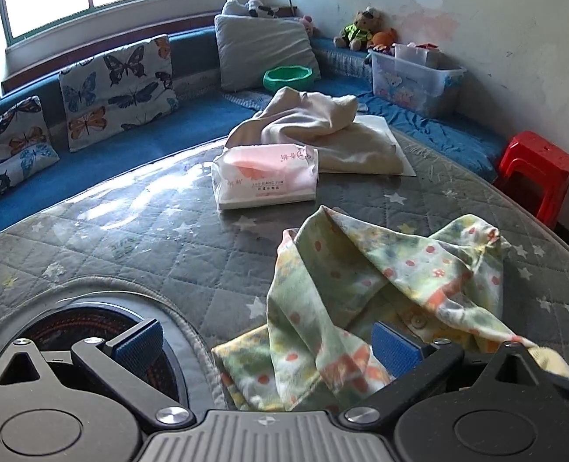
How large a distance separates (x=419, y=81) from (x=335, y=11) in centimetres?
97.3

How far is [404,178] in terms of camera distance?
45.1 centimetres

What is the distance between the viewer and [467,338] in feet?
0.705

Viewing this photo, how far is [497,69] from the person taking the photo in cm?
116.4

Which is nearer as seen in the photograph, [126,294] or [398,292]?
[398,292]

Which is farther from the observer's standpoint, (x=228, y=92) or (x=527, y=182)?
(x=228, y=92)

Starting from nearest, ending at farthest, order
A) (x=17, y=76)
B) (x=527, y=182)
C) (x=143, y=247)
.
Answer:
(x=143, y=247) → (x=527, y=182) → (x=17, y=76)

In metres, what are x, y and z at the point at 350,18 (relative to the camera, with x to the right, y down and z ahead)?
(0.446, -1.385, 1.761)

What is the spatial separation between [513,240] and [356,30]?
70.88 inches

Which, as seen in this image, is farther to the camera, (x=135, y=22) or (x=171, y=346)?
(x=135, y=22)

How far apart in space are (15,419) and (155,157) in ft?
4.276

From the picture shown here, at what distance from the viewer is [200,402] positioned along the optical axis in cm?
22.7

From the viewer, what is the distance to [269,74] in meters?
1.629

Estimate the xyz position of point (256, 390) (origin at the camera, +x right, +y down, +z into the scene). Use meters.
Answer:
(-0.019, 0.114, 0.214)

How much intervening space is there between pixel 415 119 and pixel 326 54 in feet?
2.628

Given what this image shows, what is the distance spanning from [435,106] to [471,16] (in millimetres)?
541

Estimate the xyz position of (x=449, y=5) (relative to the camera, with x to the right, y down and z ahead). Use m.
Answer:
(0.845, -1.140, 1.189)

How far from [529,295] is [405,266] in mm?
176

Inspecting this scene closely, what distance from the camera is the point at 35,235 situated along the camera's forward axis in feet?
1.234

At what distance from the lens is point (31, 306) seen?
0.940 feet

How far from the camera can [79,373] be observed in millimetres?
77

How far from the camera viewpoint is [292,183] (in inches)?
15.15

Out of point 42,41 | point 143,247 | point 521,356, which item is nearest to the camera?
point 521,356
